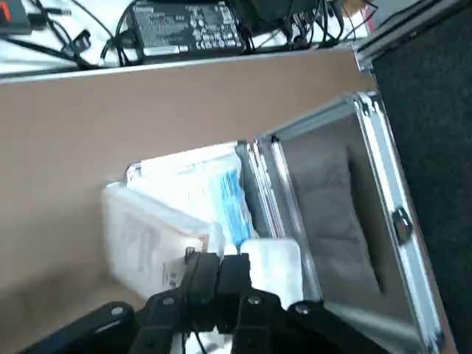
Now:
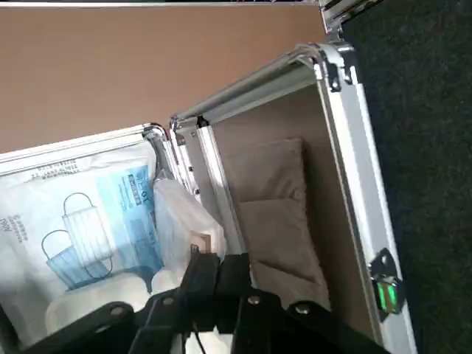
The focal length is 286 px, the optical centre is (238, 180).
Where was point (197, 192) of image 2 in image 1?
[271, 187]
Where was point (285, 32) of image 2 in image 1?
[325, 72]
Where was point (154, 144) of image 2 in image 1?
[241, 155]
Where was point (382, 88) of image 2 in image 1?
[411, 114]
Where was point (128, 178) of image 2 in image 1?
[226, 177]
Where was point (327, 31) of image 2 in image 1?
[360, 69]
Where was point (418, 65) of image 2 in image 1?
[441, 93]
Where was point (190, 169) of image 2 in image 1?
[266, 171]
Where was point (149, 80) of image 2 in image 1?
[226, 113]
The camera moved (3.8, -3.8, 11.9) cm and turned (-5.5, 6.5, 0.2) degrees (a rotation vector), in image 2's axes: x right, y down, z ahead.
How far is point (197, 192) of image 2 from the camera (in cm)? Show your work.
Match in image 1: (271, 187)
Lens distortion: small
Corrected for the turn = (271, 187) rotated by (5.5, -6.5, -0.2) degrees = (238, 159)
Disparity in x = 238 - 197 = 41 px
Pixels from centre = 238 - 238 = 0 px
Depth = (focal length * move right - pixels from centre * move ahead) / disparity = (286 * 3.8 - 0 * 11.9) / 41 = (1086.8 - 0) / 41 = 1086.8 / 41 = 26.5 cm
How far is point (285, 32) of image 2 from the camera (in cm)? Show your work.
Match in image 1: (325, 72)
Lens distortion: small
Corrected for the turn = (325, 72) rotated by (5.5, -6.5, -0.2) degrees = (293, 43)
Disparity in y = 43 - 32 = 11 px
Pixels from centre = 43 - 180 = -137 px
Depth = (focal length * move down - pixels from centre * move ahead) / disparity = (286 * (-3.8) - (-137) * 11.9) / 11 = (-1086.8 - (-1630.3)) / 11 = 543.5 / 11 = 49.4 cm
